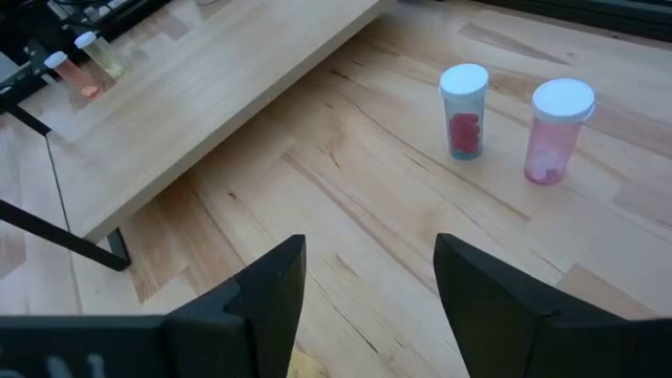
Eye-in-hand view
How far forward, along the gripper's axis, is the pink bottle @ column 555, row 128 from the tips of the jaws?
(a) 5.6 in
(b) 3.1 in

(b) 3.1 in

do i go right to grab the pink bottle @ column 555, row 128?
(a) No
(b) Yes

(b) Yes

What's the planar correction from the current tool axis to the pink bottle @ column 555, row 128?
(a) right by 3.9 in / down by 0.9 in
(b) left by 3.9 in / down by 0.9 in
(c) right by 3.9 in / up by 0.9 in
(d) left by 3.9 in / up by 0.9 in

(c) right by 3.9 in / up by 0.9 in

